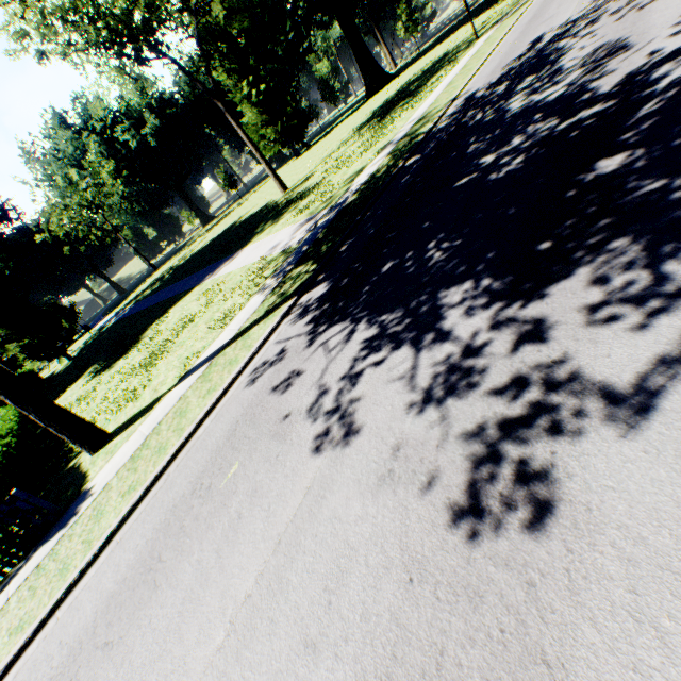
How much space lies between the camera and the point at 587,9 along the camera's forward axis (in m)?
14.1

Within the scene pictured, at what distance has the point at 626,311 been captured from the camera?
3.82m

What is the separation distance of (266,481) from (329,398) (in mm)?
1630

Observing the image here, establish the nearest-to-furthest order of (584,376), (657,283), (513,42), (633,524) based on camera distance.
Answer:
(633,524), (584,376), (657,283), (513,42)

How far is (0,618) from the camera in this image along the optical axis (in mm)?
6918

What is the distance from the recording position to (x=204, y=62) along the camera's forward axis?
2489cm

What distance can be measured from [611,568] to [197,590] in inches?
187

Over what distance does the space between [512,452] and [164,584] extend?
17.2 feet

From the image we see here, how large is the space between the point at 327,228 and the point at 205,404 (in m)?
8.34

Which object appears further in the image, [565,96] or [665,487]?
[565,96]

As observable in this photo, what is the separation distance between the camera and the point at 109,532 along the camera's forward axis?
680cm

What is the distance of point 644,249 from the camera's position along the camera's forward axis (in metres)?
4.26

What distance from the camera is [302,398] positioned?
6.32 meters

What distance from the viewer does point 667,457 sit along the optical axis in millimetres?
2744

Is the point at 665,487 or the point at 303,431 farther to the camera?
the point at 303,431

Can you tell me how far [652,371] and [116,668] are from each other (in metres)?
7.23

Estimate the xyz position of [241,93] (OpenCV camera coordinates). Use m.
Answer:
(-14.65, -36.42, 50.12)

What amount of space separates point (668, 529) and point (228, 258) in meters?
24.7

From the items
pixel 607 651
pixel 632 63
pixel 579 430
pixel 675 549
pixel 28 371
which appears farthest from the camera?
pixel 28 371

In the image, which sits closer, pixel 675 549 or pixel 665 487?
pixel 675 549

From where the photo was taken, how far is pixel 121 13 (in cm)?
2464

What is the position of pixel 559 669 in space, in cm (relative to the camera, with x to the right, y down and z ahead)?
(147, 221, 229)

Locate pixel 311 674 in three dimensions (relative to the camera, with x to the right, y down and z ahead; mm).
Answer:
(-267, 3040, 3104)
